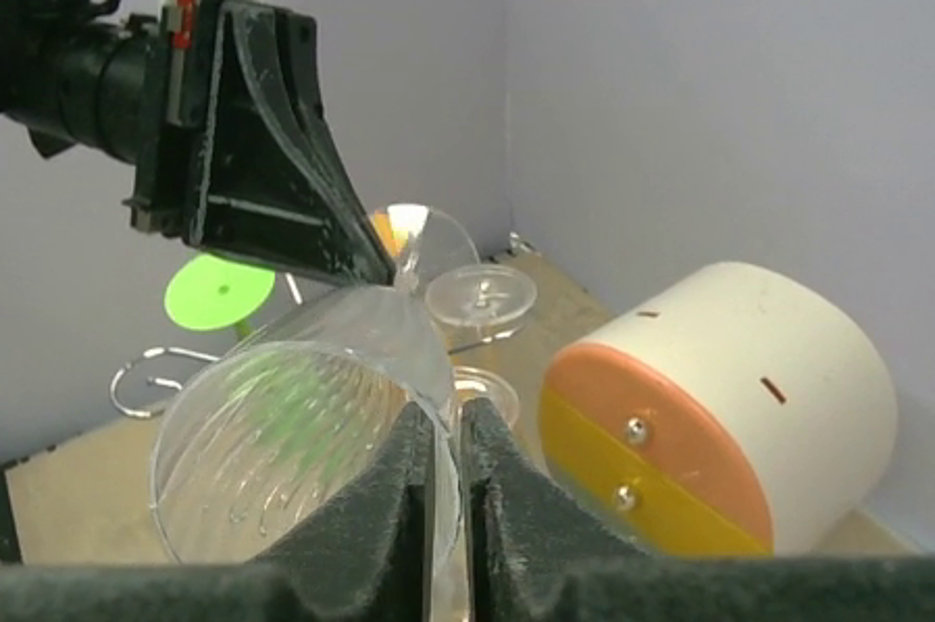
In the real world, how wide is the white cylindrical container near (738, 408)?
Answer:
approximately 23.1 cm
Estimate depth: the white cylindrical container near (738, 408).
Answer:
approximately 55.2 cm
